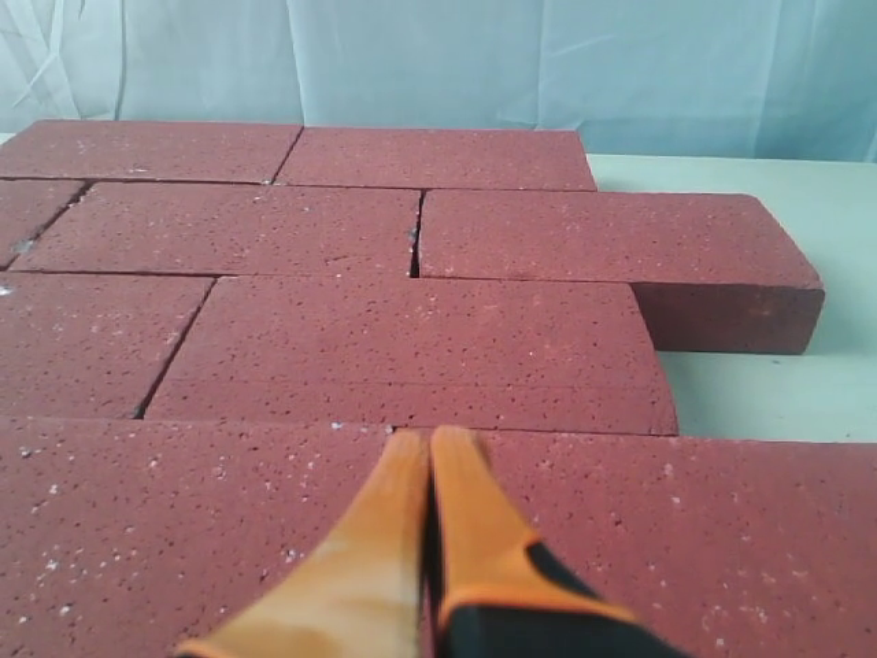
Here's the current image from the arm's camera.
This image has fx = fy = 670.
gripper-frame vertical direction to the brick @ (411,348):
down
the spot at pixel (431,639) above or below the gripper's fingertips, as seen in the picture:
below
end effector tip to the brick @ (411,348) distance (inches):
9
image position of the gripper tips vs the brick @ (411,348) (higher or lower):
lower
